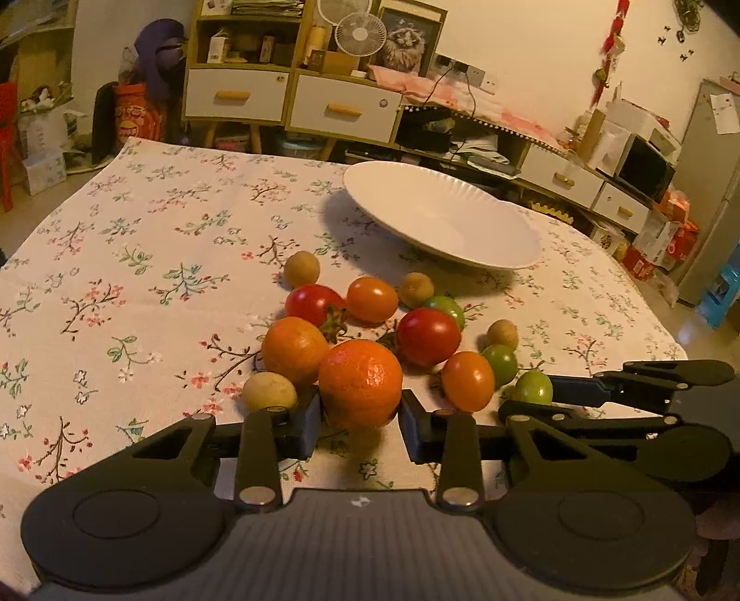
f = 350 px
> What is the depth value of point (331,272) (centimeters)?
26.7 centimeters.
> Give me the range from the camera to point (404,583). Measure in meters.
0.039 meters.
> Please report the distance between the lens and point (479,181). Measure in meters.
1.277 meters.
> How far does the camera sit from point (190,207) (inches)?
11.4 inches.
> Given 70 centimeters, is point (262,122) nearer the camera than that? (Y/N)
N.
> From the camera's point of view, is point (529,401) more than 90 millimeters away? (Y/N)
Y.
